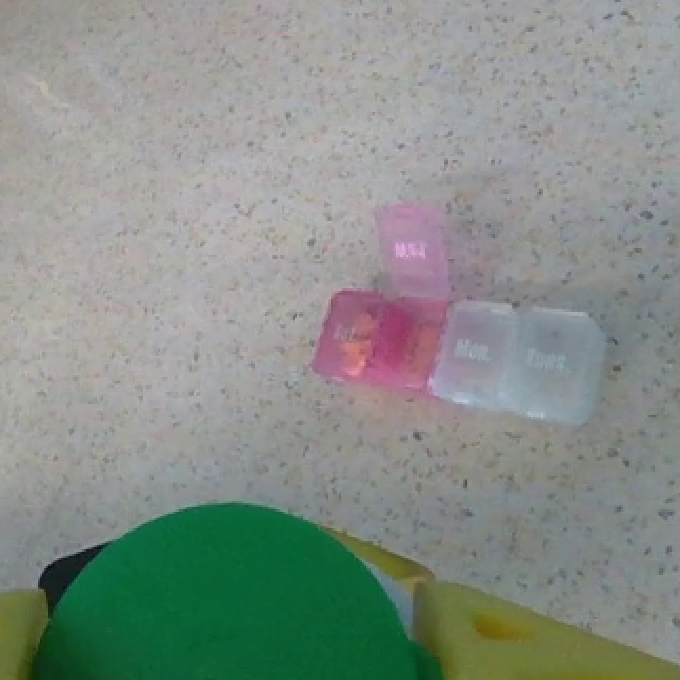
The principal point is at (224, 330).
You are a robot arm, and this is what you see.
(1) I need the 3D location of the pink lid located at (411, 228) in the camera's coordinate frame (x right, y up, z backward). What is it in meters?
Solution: (0.074, 0.041, -0.328)
